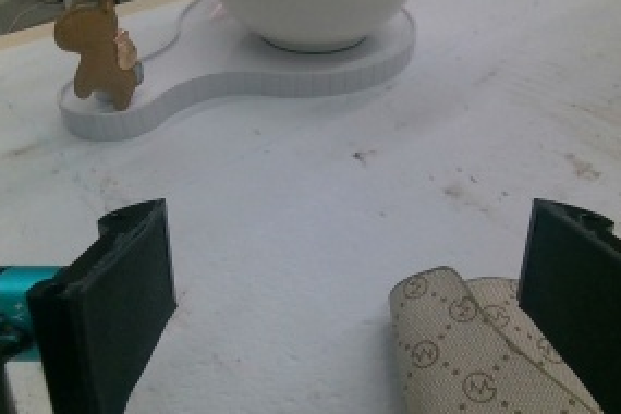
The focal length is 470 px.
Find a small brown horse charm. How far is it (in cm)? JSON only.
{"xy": [88, 33], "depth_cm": 21.6}
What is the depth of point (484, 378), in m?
0.129
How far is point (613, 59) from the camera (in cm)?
34.5
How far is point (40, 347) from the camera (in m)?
0.068
